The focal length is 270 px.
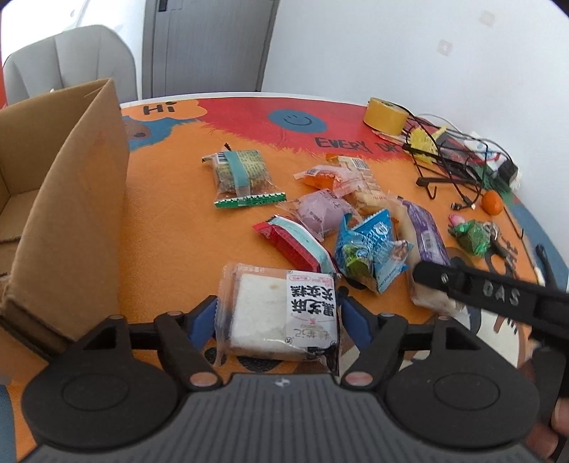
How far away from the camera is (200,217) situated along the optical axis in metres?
0.213

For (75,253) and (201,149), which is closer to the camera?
(75,253)

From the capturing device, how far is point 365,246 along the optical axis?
7.22 inches

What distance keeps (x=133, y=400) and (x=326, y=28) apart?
1.477m

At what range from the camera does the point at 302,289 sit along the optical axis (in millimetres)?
140

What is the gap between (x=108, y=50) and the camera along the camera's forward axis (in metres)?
0.525

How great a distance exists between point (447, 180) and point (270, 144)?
0.283 meters

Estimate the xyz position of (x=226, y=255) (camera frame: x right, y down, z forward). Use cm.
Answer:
(-4.1, 1.2, 19.4)

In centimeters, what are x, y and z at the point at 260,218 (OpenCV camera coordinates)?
(-1.8, -1.7, 22.6)

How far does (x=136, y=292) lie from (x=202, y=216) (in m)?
0.086

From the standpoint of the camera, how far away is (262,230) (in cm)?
20.5

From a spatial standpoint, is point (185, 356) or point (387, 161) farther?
point (387, 161)

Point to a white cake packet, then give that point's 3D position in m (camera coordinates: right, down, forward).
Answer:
[281,313], at (0.000, 0.037, 0.129)

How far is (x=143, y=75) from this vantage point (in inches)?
52.33

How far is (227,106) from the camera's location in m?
0.384

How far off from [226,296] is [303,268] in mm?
74

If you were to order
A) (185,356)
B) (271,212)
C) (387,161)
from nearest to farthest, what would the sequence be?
(185,356) → (271,212) → (387,161)

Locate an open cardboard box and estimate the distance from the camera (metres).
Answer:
[71,214], 0.084 metres

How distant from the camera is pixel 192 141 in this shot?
0.959ft
